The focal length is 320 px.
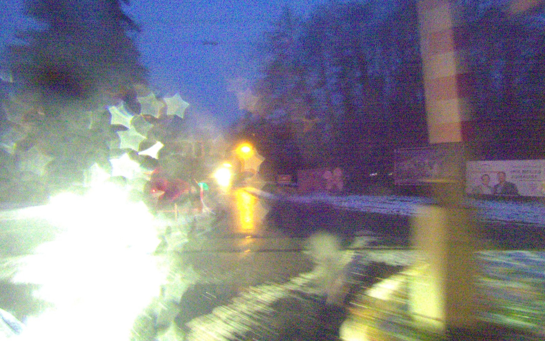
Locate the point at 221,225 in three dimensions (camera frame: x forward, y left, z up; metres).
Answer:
(10.39, 1.68, -1.78)

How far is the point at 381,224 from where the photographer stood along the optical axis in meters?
9.83

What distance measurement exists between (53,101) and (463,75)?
25035 mm

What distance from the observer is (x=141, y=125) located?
2761 centimetres

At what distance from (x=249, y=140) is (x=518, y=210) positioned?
1815 inches

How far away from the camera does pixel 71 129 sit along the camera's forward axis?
71.3ft

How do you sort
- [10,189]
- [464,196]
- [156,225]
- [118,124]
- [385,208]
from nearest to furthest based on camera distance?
[156,225] < [385,208] < [464,196] < [10,189] < [118,124]

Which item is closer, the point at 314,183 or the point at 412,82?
the point at 412,82

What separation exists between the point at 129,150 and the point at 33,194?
6.33 meters

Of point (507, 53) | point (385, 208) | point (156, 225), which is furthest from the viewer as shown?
point (385, 208)

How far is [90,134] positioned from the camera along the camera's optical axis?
76.4 ft

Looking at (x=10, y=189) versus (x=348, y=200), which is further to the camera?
(x=10, y=189)

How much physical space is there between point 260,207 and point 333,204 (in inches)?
146

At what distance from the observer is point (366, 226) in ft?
31.6

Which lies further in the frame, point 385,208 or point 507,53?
point 385,208

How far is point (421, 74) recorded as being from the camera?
2938 millimetres

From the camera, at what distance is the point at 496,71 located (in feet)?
8.31

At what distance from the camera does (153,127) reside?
2524 cm

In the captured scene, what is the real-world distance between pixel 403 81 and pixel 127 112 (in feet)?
85.6

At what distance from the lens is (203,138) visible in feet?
40.1

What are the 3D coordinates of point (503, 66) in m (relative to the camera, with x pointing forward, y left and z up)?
(2.47, -1.80, 0.78)

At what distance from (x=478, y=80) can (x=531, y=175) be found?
50.7 ft

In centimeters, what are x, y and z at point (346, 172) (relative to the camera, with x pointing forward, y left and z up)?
(2060, -482, -14)
